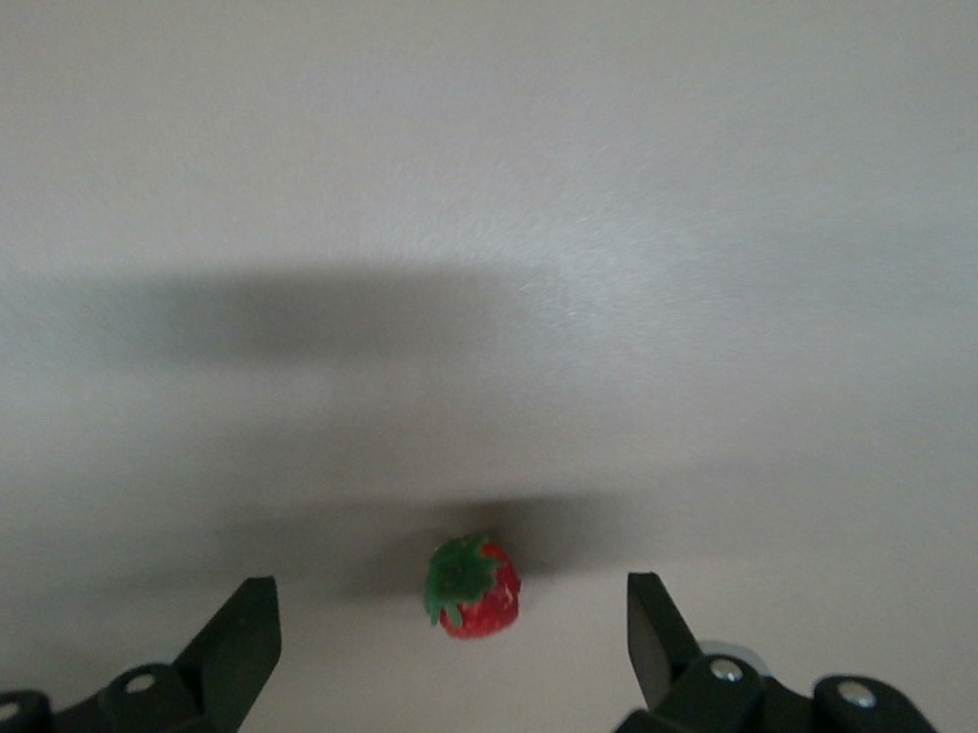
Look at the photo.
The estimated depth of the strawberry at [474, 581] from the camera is 19.0 cm.
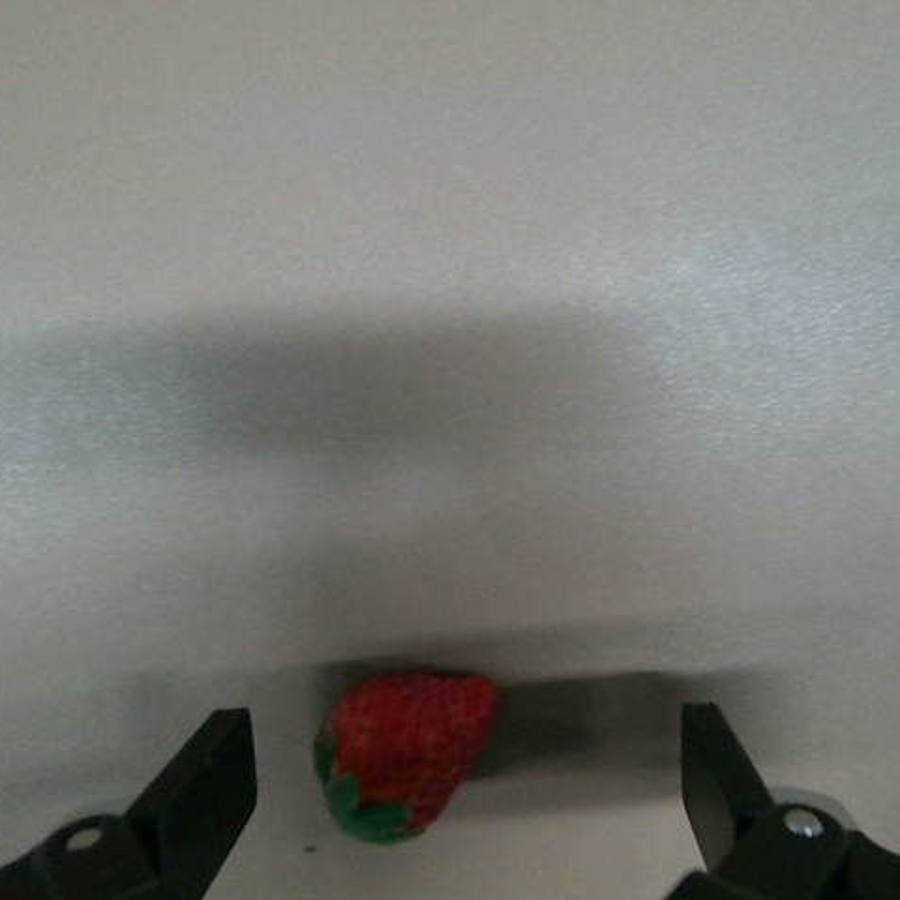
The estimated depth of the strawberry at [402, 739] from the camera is 14.0 cm.
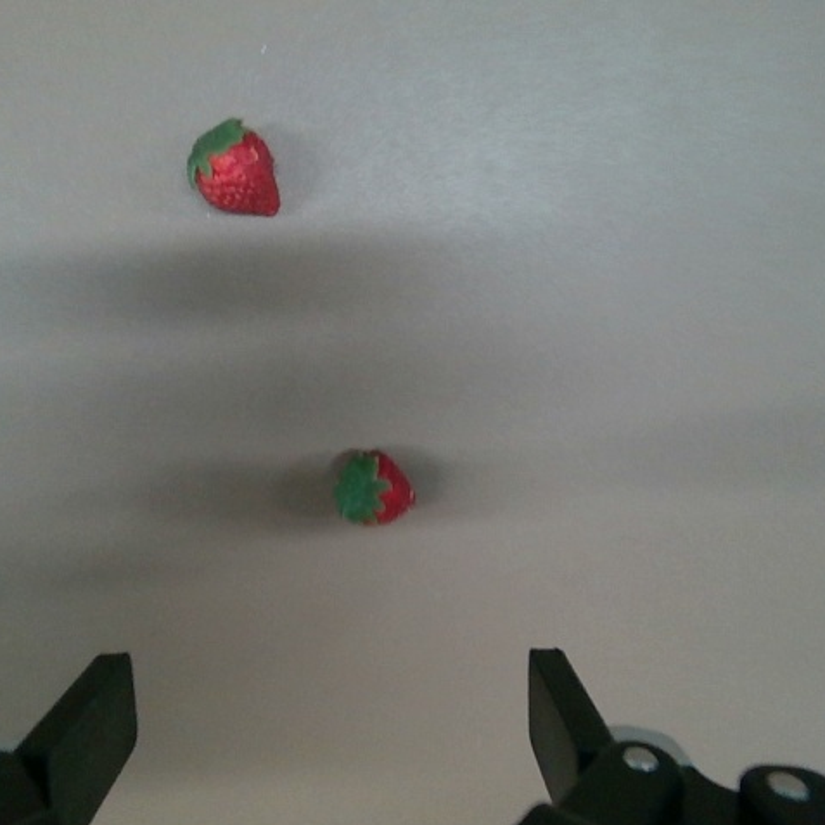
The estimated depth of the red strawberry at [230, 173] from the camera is 24.0 cm.
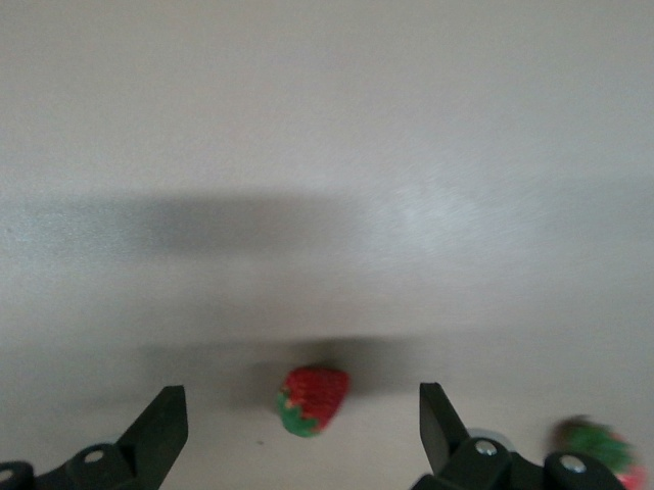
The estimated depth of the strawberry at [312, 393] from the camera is 18.6 cm.
